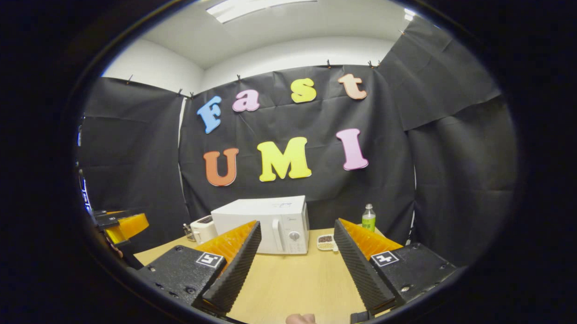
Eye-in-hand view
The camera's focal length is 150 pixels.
**Question:** depth of the white microwave oven near column 267, row 223
**Answer:** 52.4 cm or so.

**Question:** Does the camera see the green bottle near column 368, row 217 at a greater distance than the spot at pixel column 275, row 162?
**Answer:** No

**Question:** Tell me the distance from the viewpoint to the spot at pixel column 286, row 92.
**Answer:** Looks like 101.3 cm.

**Question:** what is distance between the green bottle near column 368, row 217 and the white microwave oven near column 267, row 223
**Answer:** It's about 41.6 cm.

**Question:** Is the spot at pixel column 211, row 66 nearer the camera than the small white food tray near column 325, row 242 is?
**Answer:** No

